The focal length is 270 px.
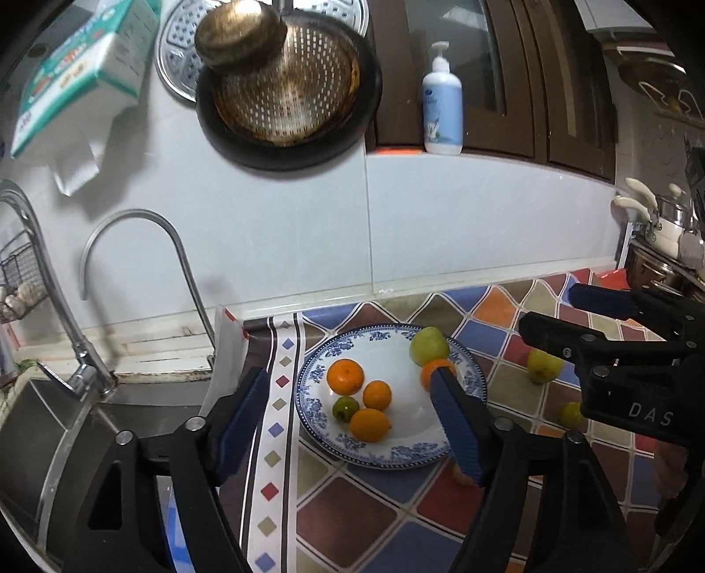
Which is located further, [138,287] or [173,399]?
[138,287]

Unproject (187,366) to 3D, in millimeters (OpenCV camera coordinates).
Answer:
(-255, 106, 362)

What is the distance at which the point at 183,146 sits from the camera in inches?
10.42

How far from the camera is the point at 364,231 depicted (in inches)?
14.41

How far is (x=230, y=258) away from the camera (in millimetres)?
354

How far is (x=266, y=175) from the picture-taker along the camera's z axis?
0.308 m

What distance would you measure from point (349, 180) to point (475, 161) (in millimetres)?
192

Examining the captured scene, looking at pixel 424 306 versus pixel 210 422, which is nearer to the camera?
pixel 210 422

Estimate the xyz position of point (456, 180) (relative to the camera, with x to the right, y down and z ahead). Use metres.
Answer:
(0.156, -0.172, 0.345)

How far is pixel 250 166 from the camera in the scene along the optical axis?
0.965ft

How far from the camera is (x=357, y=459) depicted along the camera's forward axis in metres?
0.213

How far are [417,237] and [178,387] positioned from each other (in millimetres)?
424

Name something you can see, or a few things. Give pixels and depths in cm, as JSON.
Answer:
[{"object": "fruit plate", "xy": [399, 459], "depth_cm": 21.0}]

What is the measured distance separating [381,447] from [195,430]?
0.202 m

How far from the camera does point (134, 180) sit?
10.49 inches

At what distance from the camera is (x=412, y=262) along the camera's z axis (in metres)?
0.400

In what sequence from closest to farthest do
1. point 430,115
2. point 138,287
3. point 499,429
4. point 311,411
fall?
point 499,429 < point 311,411 < point 430,115 < point 138,287

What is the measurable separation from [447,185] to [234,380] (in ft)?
1.296
